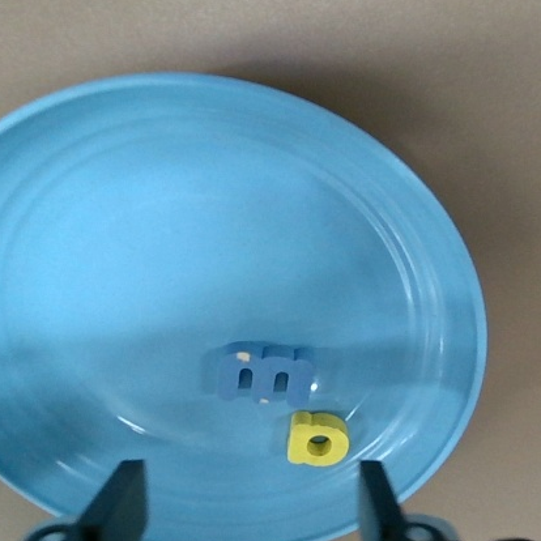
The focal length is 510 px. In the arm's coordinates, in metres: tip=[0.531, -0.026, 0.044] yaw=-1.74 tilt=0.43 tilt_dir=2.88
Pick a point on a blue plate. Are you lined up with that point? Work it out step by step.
Blue plate: at (124, 233)
Spot straight below the gripper: (261, 394)
Offset right in the image ≈ -0.044 m
Offset up in the image ≈ 0.068 m
Image right, in the arm's axes = (cos(yaw), sin(yaw)) = (cos(-1.74), sin(-1.74)) = (-0.168, -0.986)
Image up, in the arm's axes = (-sin(yaw), cos(yaw)) = (0.986, -0.168)
Move = offset right × image right + offset up × image up = -0.044 × (-0.168, -0.986) + 0.068 × (0.986, -0.168) = (0.074, 0.032) m
Goal = tip + move = (0.531, -0.026) + (0.074, 0.032) = (0.605, 0.006) m
Distance to move = √(0.074² + 0.032²) = 0.081 m
Lined up (within 0.02 m)? 0.081 ≥ 0.02, so no
